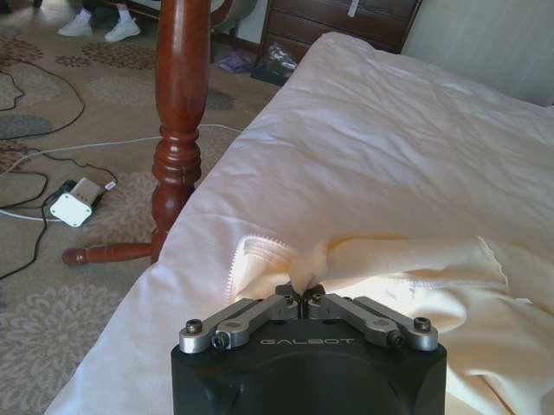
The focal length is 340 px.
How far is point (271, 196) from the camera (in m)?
0.409
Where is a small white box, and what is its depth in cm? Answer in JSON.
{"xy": [72, 207], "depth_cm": 107.0}
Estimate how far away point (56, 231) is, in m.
1.072
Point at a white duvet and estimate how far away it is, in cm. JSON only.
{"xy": [376, 142], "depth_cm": 63.5}
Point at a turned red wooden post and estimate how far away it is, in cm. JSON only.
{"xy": [183, 30], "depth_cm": 55.6}
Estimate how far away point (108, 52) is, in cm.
243.3
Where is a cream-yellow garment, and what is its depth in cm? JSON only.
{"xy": [489, 339], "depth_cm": 24.1}
